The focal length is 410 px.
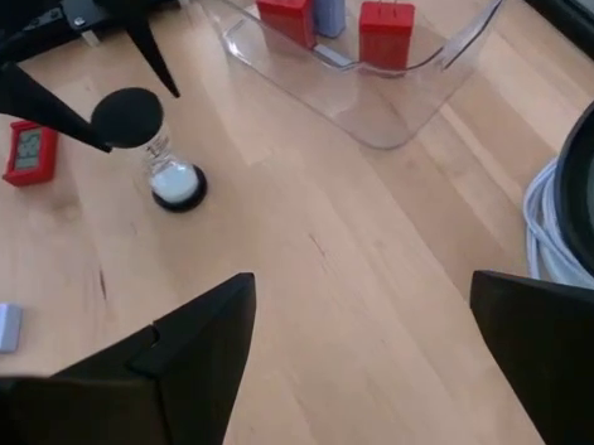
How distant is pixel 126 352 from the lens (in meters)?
0.07

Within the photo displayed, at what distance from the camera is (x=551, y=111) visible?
1.134 feet

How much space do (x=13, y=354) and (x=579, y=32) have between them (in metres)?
0.56

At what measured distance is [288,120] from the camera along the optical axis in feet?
1.25

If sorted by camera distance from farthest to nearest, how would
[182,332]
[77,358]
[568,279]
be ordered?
1. [77,358]
2. [568,279]
3. [182,332]

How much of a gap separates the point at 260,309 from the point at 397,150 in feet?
0.58

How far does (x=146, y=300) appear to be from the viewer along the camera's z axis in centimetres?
32.7

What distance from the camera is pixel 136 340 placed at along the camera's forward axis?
0.232ft

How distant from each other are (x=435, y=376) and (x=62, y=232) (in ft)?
1.06

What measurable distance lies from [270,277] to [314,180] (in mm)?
92

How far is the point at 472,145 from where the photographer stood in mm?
343

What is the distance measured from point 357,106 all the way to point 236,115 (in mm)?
114

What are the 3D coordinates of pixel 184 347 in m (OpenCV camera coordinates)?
(-0.018, 0.020, 0.068)

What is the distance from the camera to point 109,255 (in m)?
0.35

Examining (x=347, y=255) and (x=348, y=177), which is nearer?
(x=347, y=255)

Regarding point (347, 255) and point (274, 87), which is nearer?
point (347, 255)

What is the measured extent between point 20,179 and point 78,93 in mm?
107

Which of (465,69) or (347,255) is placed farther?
(465,69)

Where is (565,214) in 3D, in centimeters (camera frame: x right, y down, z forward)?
(12.3, -0.4, 17.6)

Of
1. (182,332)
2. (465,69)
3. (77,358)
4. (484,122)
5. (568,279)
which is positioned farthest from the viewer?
(465,69)

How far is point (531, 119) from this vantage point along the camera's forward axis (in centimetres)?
34.5

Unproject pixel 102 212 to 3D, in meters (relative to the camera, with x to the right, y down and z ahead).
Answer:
(-0.166, -0.009, 0.366)

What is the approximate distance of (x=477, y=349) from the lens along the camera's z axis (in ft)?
0.91
